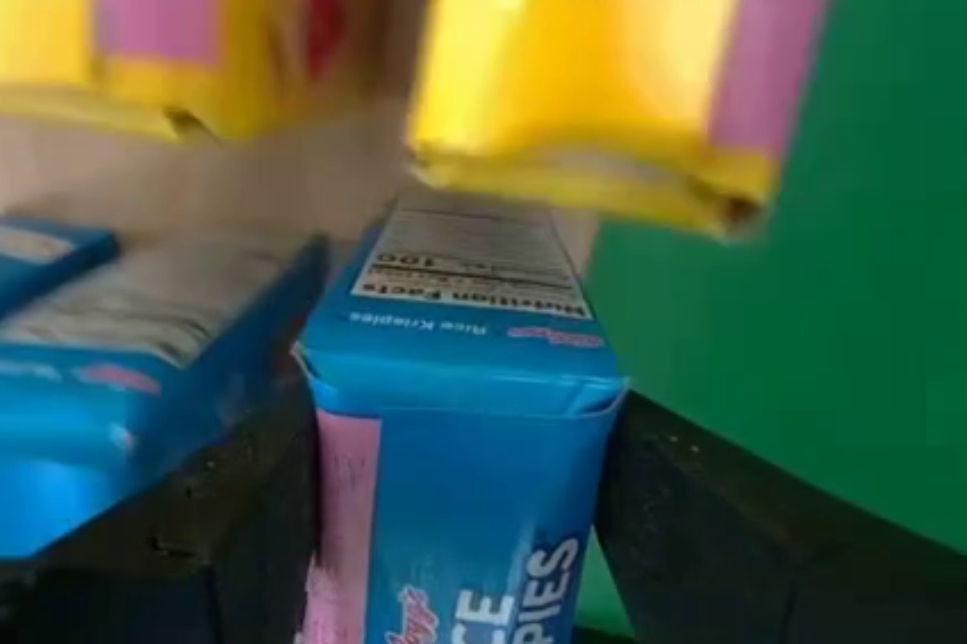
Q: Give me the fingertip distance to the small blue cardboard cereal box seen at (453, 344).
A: 2.0 cm
